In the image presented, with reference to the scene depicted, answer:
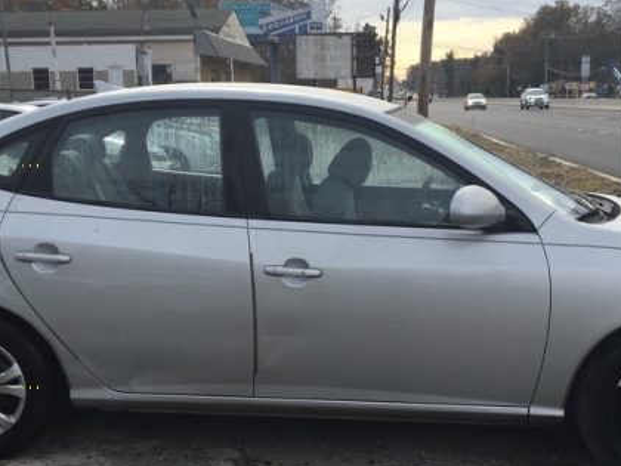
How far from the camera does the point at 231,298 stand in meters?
3.73

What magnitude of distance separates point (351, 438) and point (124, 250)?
55.2 inches

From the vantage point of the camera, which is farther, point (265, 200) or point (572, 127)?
point (572, 127)

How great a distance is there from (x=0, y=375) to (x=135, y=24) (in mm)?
62703

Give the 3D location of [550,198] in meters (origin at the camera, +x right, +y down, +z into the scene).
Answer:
(1.10, -0.15, 4.10)

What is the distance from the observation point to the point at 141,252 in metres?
3.78

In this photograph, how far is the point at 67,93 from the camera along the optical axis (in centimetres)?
3168

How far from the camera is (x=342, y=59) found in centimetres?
4351

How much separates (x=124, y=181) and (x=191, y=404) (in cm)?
102

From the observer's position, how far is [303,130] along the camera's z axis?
3.93 m

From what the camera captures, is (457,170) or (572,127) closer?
(457,170)

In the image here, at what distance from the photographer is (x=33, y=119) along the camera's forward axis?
406cm

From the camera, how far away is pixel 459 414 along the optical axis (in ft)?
12.3

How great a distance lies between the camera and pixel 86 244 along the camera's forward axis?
3804mm

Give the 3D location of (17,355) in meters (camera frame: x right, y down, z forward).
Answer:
(-1.28, 0.54, 3.87)

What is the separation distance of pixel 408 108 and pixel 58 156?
174 centimetres

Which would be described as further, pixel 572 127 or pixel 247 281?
pixel 572 127

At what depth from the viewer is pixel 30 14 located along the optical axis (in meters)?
64.3

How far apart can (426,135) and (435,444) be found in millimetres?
1437

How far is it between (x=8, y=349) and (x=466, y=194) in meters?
2.07

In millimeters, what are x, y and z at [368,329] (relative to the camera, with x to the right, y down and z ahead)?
(242, 398, 3673)
